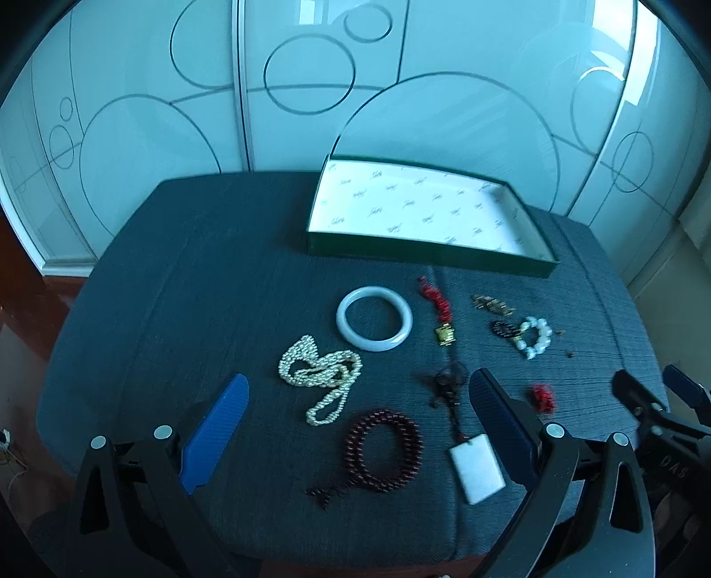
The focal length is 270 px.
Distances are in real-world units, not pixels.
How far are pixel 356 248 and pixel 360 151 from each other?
0.256 metres

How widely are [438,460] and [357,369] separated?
10.3 centimetres

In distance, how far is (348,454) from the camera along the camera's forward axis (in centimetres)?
17.8

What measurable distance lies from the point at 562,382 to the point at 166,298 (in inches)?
17.70

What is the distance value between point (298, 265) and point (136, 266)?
236mm

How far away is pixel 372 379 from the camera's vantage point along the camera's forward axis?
0.221m

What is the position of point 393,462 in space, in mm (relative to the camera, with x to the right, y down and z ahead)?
(27, 125, 179)

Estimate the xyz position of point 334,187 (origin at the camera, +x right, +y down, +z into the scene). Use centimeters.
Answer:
(-3.6, -17.1, 39.7)

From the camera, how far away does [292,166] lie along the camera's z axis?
1.523 ft

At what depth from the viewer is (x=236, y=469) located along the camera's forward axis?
163 mm

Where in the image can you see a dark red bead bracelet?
(386, 444)

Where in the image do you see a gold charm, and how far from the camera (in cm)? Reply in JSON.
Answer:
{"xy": [445, 335], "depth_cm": 24.8}

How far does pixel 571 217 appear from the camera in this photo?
496 mm

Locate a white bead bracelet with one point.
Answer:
[535, 335]

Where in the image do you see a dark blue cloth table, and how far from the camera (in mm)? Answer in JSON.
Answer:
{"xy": [177, 284], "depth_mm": 264}

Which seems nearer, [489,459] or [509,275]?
[489,459]

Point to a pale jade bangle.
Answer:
(374, 324)

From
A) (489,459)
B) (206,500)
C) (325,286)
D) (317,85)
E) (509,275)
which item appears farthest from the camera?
(317,85)

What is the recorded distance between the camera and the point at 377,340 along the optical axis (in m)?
0.244

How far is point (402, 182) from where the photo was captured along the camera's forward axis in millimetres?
425

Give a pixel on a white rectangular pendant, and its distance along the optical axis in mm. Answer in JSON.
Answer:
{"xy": [476, 469], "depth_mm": 173}

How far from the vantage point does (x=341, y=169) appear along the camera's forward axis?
1.368 ft

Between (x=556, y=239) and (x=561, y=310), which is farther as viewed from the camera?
(x=556, y=239)
